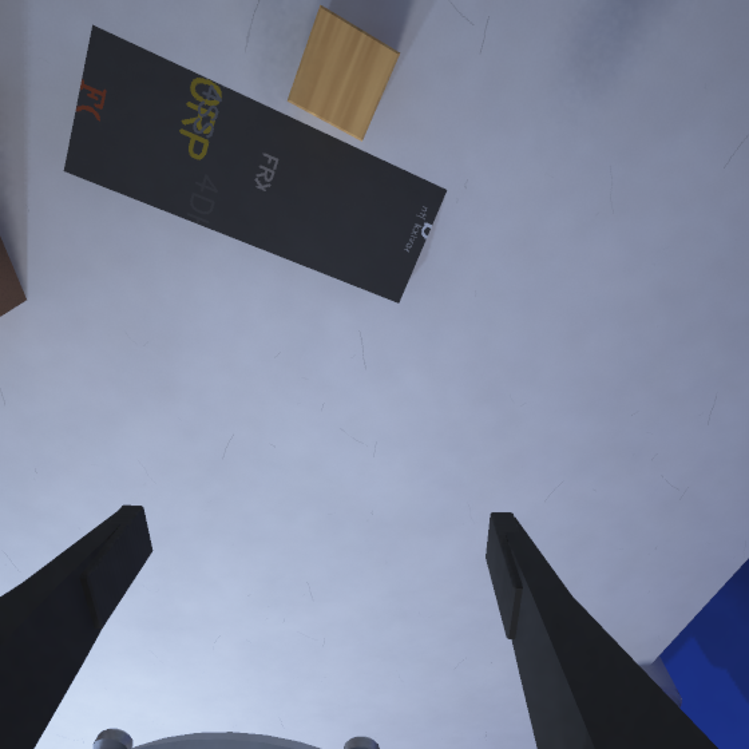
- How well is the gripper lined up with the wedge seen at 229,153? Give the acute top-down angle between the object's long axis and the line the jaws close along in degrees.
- 23 degrees
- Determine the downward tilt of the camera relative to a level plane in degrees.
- 59 degrees
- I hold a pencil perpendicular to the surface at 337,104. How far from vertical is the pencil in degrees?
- 0 degrees
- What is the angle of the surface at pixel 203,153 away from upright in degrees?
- 78 degrees
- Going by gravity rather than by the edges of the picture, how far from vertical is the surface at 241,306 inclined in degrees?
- 90 degrees
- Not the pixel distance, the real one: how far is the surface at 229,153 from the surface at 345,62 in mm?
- 65 mm
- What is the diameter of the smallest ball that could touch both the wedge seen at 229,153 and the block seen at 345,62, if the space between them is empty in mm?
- 5 mm
